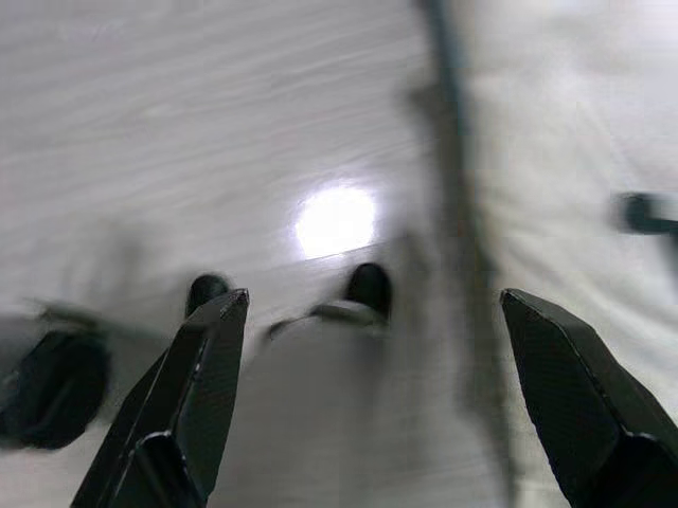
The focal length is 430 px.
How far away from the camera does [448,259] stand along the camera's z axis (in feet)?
2.035

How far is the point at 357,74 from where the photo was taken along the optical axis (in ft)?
2.063

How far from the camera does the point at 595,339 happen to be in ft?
0.269

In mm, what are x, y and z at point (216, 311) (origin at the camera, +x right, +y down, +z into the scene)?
(-27, 14, 96)

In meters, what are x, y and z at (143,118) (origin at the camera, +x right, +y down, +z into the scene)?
(-0.297, -0.199, 0.650)

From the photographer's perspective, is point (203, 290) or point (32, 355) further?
point (203, 290)

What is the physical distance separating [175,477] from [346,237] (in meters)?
0.557

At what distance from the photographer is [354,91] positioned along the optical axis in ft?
2.063

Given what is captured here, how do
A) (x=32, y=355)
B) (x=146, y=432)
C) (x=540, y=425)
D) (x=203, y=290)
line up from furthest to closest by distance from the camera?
1. (x=203, y=290)
2. (x=32, y=355)
3. (x=540, y=425)
4. (x=146, y=432)

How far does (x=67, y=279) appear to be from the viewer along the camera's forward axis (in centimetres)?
63.0

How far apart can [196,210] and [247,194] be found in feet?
0.258

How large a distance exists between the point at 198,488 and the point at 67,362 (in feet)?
0.896

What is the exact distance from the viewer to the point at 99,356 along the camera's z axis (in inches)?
12.59

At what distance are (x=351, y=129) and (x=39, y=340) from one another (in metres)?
0.468

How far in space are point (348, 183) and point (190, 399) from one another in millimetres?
567

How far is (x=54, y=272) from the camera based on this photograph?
0.631 m

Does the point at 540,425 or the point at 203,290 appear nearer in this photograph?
the point at 540,425

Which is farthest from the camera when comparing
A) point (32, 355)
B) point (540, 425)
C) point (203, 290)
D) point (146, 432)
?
point (203, 290)

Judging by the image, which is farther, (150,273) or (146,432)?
(150,273)

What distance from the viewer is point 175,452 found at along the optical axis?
6.7 cm

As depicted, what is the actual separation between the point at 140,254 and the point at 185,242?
0.230 ft

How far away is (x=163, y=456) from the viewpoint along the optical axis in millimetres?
67

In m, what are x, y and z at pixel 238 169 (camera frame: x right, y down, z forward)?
(-0.147, -0.116, 0.630)
